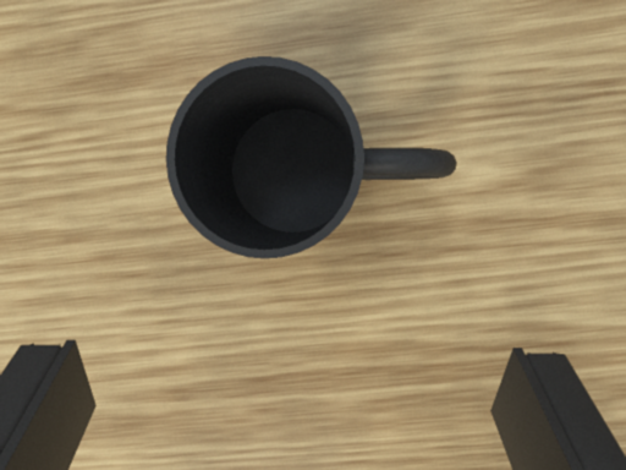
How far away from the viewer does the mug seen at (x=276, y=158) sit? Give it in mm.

241

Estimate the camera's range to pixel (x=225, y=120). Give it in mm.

203

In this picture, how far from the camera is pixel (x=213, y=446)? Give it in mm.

259

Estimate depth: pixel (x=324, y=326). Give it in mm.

250

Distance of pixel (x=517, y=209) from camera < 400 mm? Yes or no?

Yes

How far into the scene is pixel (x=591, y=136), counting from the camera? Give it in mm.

232

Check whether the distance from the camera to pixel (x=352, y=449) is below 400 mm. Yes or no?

Yes

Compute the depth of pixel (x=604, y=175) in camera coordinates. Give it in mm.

233

